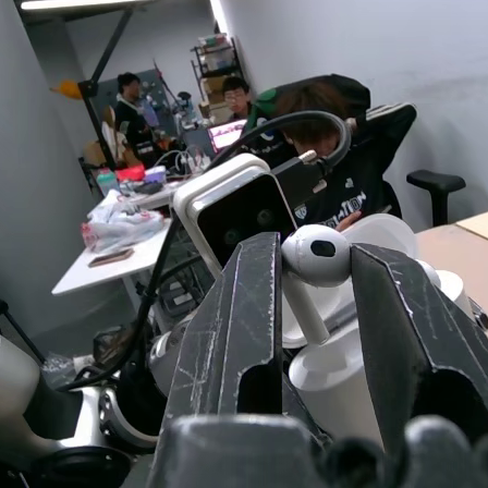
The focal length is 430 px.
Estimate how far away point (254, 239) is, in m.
0.096
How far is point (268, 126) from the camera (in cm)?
27.4
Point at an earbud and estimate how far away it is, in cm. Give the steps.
Position in the image: (317, 251)
Opposite edges: (316, 224), (316, 285)
Size in pixels = 285 - 224 = 61 px
Real size ≈ 1.5 cm
Distance from the camera = focal length * real size / size in pixels = 430 * 1.5 / 61 = 10.6 cm
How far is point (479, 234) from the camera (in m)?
0.669
